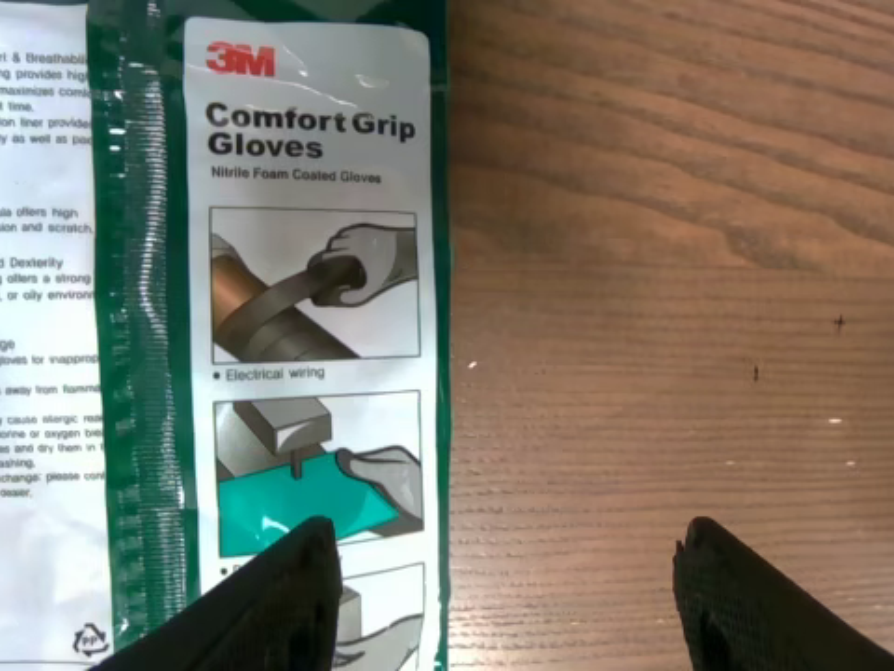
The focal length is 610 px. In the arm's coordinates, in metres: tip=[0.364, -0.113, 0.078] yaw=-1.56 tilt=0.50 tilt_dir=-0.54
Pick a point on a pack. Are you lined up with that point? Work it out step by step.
Pack: at (269, 99)
Spot straight below the gripper: (431, 449)
Gap right in the picture ≈ -0.041 m
Gap up in the picture ≈ 0.089 m
Picture right, in the arm's axes = (cos(yaw), sin(yaw)) = (cos(-1.56), sin(-1.56)) = (0.011, -1.000)
Picture up, in the arm's axes = (-sin(yaw), cos(yaw)) = (1.000, 0.011)
Move = gap right × picture right + gap up × picture up = -0.041 × (0.011, -1.000) + 0.089 × (1.000, 0.011) = (0.089, 0.042) m
Goal = tip + move = (0.364, -0.113) + (0.089, 0.042) = (0.453, -0.071) m
Length of the move = √(0.089² + 0.042²) = 0.098 m
Lined up (within 0.02 m)? 0.098 ≥ 0.02, so no
